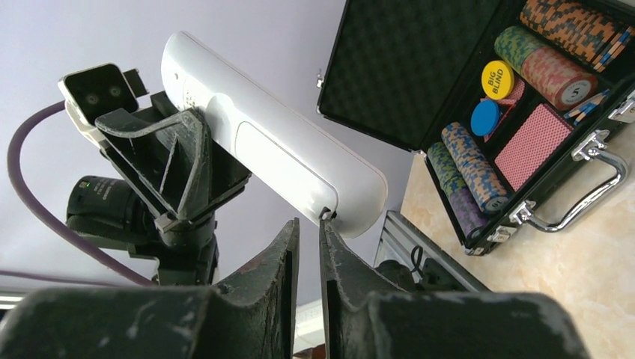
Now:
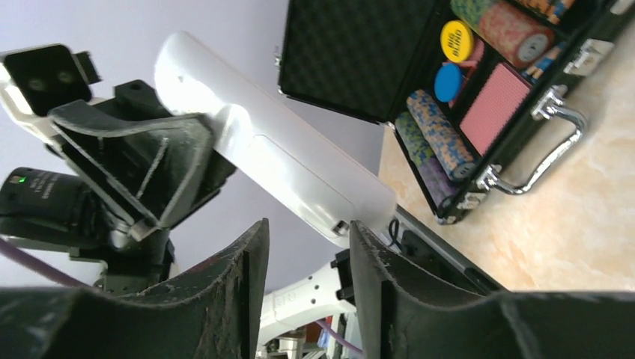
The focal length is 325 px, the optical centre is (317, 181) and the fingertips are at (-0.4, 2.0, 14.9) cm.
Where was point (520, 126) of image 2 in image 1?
[558, 166]
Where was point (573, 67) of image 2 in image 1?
[618, 114]
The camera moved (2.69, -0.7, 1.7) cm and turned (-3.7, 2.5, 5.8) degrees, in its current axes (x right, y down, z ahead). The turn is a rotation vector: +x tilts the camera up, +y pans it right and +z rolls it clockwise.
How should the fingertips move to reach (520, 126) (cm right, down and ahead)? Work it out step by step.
Same point in image 1: (558, 166)
Lens distortion: small, but there's too little parallax to triangulate reliably
Depth: about 30.9 cm
Right of the camera: about 19.5 cm
Down from the camera: about -5.3 cm
From the fingertips = (right, down, depth) - fingertips = (19.5, -5.3, 30.9) - (-0.4, 2.0, 14.9) = (19.9, -7.3, 16.0) cm
Would the fingertips close on that exact spot? no
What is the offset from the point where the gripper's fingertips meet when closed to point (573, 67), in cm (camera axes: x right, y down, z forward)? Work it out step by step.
Same point in image 1: (618, 114)
Lens distortion: small
With the camera's turn undone = (618, 114) rotated by (3.7, -2.5, -5.8) degrees = (589, 66)
Parallax in x = 589 - 573 = 16 px
Pixels from centre = 589 - 317 = 272 px
Depth = (focal length * move right - pixels from centre * move ahead) / parallax = (325 * 2.69 - 272 * 1.7) / 16 = (874.25 - 462.4) / 16 = 411.85 / 16 = 25.7 cm
Right of the camera: about 20.6 cm
Down from the camera: about -9.2 cm
From the fingertips = (right, down, depth) - fingertips = (20.6, -9.2, 25.7) - (-0.4, 2.0, 14.9) = (21.0, -11.2, 10.8) cm
Would the fingertips close on that exact spot? no
